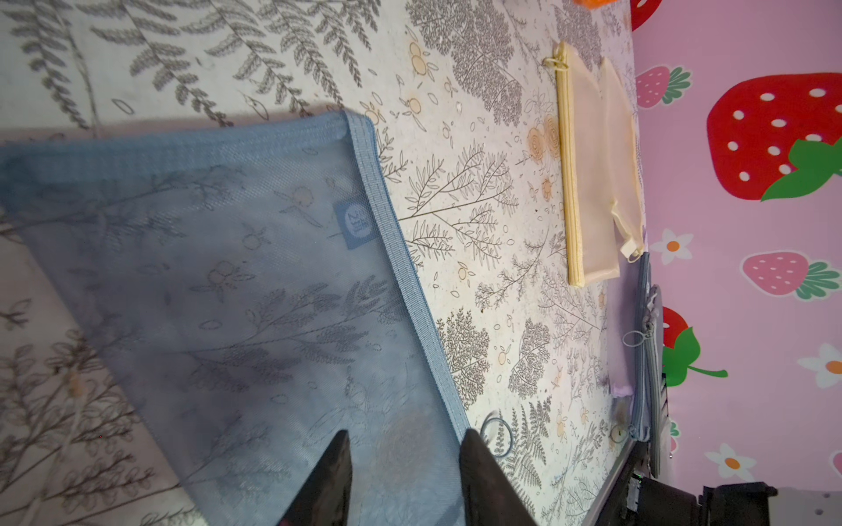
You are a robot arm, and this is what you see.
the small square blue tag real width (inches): 0.7
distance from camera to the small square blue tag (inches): 5.6
